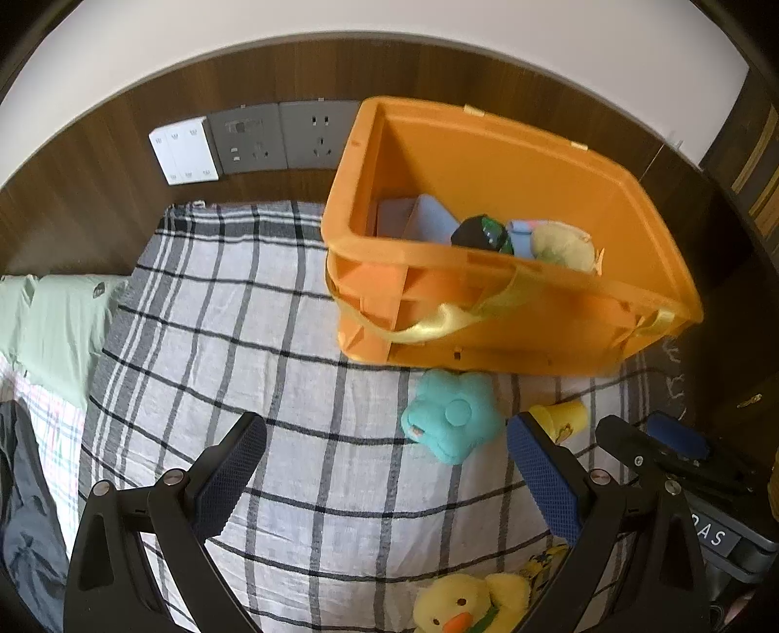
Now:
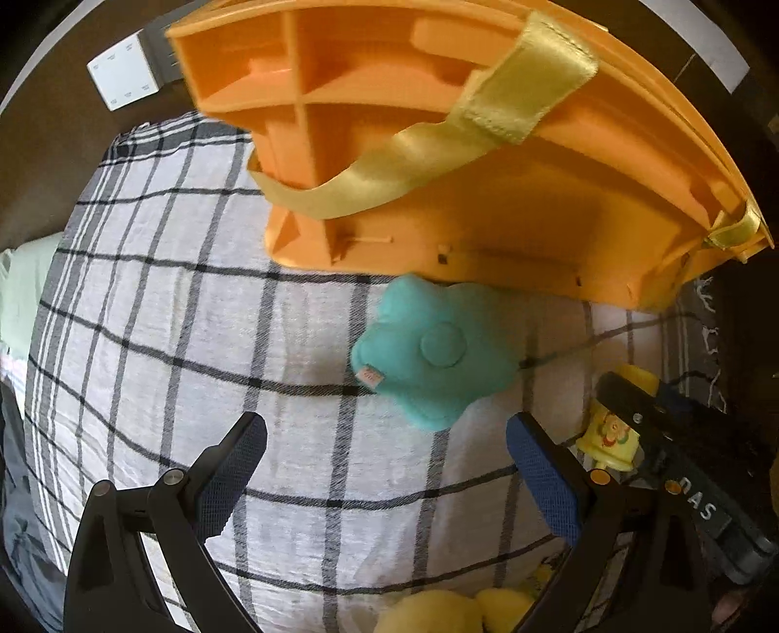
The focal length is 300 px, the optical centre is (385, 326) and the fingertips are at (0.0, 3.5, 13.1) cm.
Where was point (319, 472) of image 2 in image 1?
[378, 494]
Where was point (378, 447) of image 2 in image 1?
[416, 476]
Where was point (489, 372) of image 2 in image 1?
[486, 427]
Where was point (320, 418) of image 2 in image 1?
[379, 458]
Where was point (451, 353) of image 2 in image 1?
[463, 418]
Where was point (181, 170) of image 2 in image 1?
[251, 264]
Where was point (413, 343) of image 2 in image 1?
[440, 412]
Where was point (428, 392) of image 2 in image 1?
[450, 441]
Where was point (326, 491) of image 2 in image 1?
[382, 507]
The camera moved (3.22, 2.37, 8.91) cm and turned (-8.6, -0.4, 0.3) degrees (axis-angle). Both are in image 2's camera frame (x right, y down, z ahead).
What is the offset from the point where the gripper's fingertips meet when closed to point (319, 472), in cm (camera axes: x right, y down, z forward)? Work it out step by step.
Same point in image 1: (378, 494)
Lens distortion: too large to triangulate
Depth ≈ 14.9 cm
Right of the camera ≈ -3.6 cm
Down from the camera ≈ 8.1 cm
Offset = (right, down, depth) − fingertips = (-3.6, 8.1, 14.9) − (0.0, 3.5, 13.1) = (-3.6, 4.6, 1.8) cm
If I closed now, would that point be between the fingertips? no
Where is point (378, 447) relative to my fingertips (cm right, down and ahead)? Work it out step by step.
Same point in image 1: (416, 476)
Lens distortion: too large to triangulate
Depth ≈ 15.4 cm
Right of the camera ≈ -0.4 cm
Down from the camera ≈ 6.6 cm
Offset = (right, down, depth) − fingertips = (-0.4, 6.6, 15.4) − (0.0, 3.5, 13.1) = (-0.4, 3.1, 2.3) cm
If I closed now, would that point be between the fingertips? no
